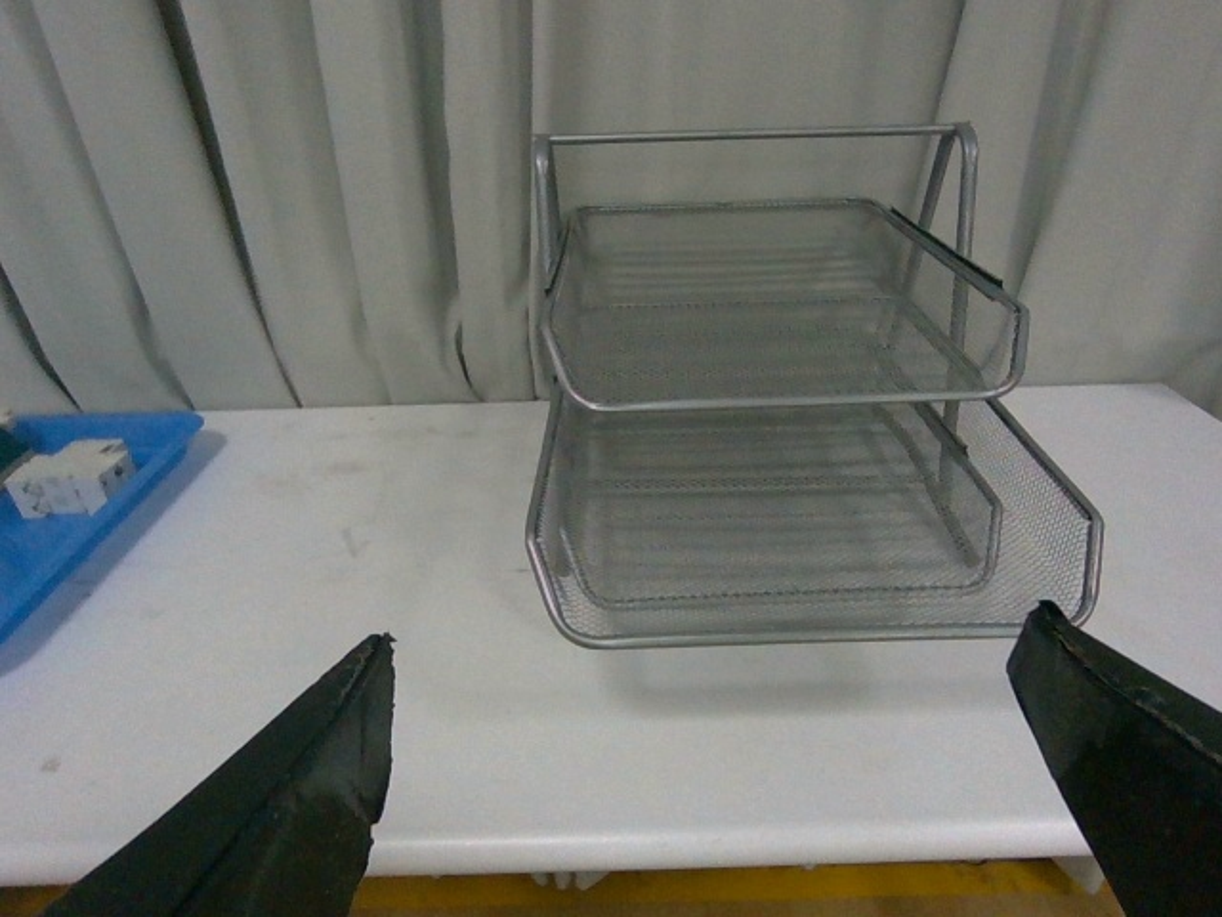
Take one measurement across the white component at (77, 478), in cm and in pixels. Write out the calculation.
Real size ~ 9.1 cm
Opposite edges: (16, 500), (130, 461)
Size in pixels = sqrt((130 - 16)**2 + (500 - 461)**2) = 120 px
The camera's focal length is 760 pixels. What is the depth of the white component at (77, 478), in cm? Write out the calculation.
Depth = focal length * real size / size in pixels = 760 * 9.1 / 120 = 57.6 cm
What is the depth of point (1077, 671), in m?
0.085
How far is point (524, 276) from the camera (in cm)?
66.3
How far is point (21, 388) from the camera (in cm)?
74.6
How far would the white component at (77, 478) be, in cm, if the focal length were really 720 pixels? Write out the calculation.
Depth = focal length * real size / size in pixels = 720 * 9.1 / 120 = 54.6 cm
